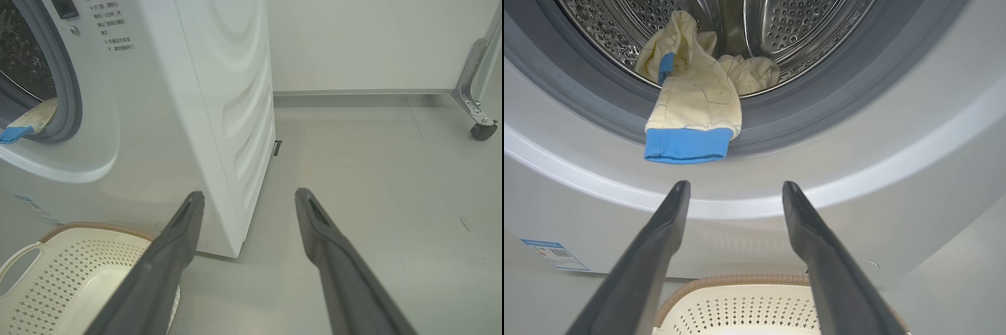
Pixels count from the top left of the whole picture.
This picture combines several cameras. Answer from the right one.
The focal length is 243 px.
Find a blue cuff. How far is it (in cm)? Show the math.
Pixel: (686, 146)
Opposite edges: (645, 146), (728, 145)
Size in pixels = √((728 − 645)² + (146 − 145)²) = 83 px
Real size ≈ 6.6 cm
Depth = focal length × real size ÷ size in pixels = 243 × 6.6 ÷ 83 = 19.3 cm
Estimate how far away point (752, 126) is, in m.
0.218
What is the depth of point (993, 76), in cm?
16.5
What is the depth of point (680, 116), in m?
0.211
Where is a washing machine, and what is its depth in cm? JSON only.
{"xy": [888, 154], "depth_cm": 22.2}
